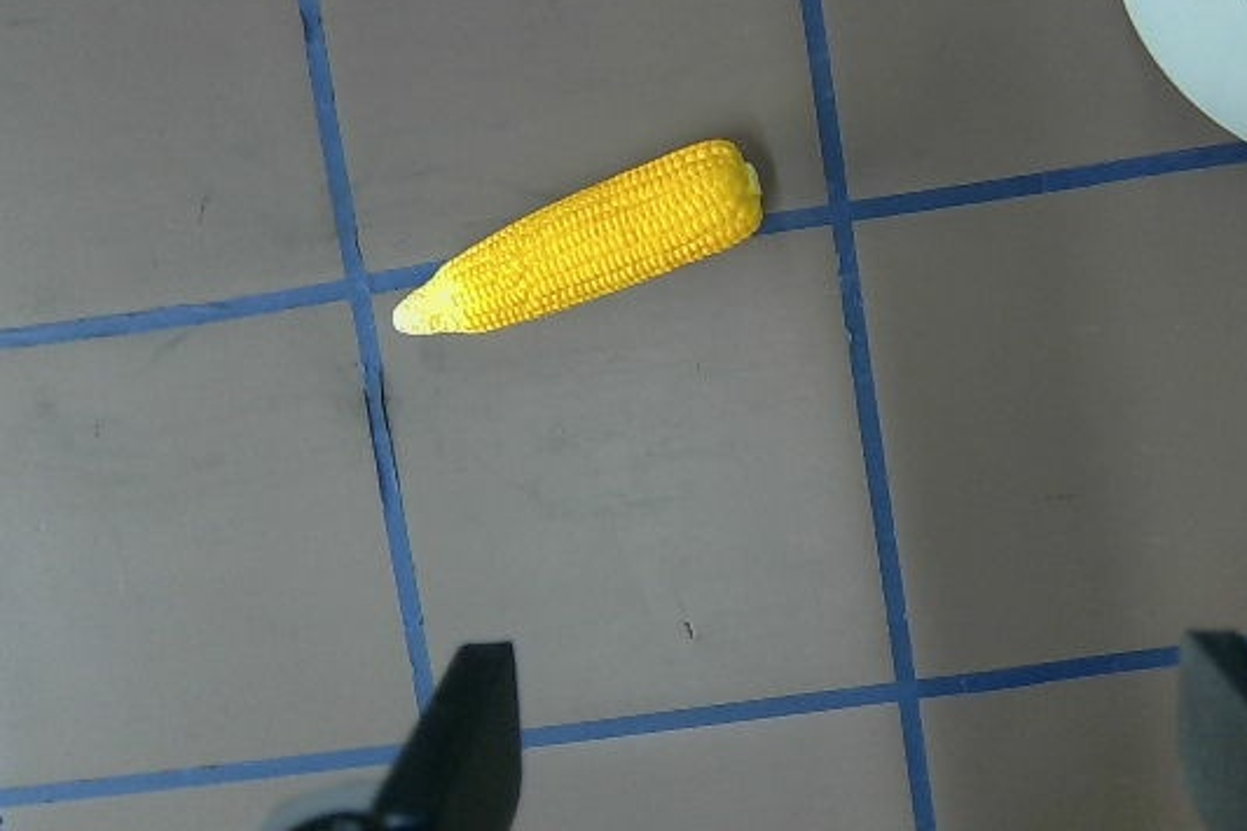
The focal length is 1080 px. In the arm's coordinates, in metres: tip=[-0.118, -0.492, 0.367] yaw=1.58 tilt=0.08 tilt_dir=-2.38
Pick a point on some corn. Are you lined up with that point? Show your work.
Corn: at (679, 209)
Going straight down, the gripper lands at: (821, 353)
Offset right in the picture ≈ -0.062 m
Offset up in the picture ≈ 0.071 m
Picture right, in the arm's axes = (cos(yaw), sin(yaw)) = (cos(1.58), sin(1.58)) = (-0.009, 1.000)
Picture up, in the arm's axes = (-sin(yaw), cos(yaw)) = (-1.000, -0.009)
Move = offset right * picture right + offset up * picture up = -0.062 * (-0.009, 1.000) + 0.071 * (-1.000, -0.009) = (-0.070, -0.063) m
Goal = tip + move = (-0.118, -0.492) + (-0.070, -0.063) = (-0.188, -0.555) m
Distance to move = sqrt((-0.070)^2 + (-0.063)^2) = 0.094 m
Lined up (within 0.02 m)? 0.094 >= 0.02, so no
